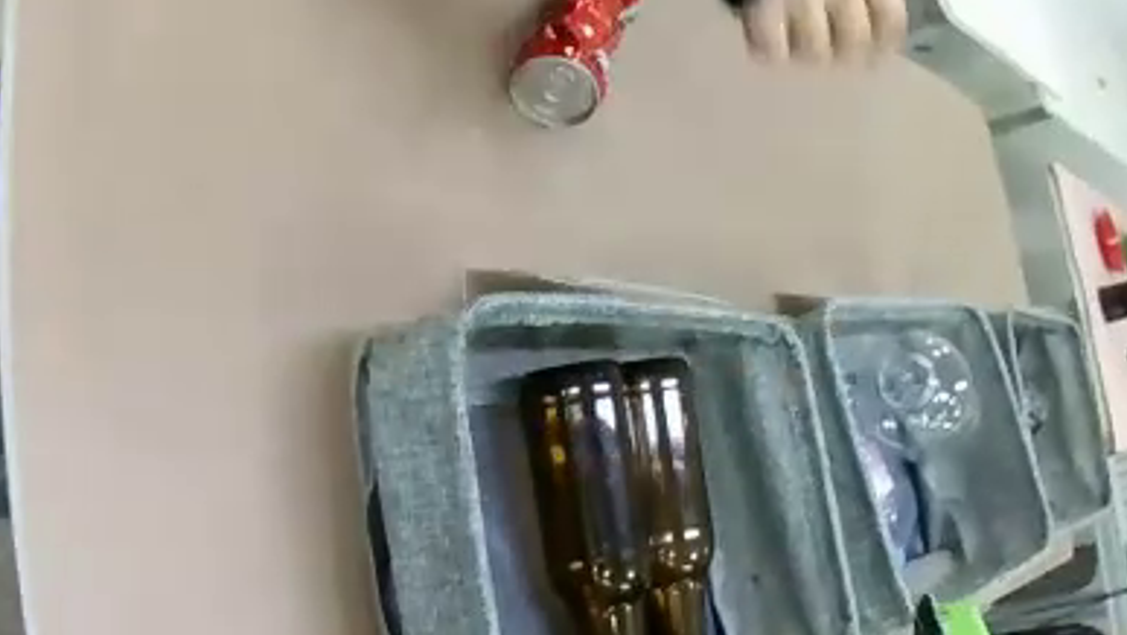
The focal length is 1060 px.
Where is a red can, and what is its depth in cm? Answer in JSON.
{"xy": [557, 83], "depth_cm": 58.7}
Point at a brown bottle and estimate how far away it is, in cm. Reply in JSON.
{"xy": [575, 406], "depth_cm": 53.9}
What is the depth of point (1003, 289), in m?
1.186
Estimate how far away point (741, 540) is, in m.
0.656
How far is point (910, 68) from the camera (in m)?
1.128
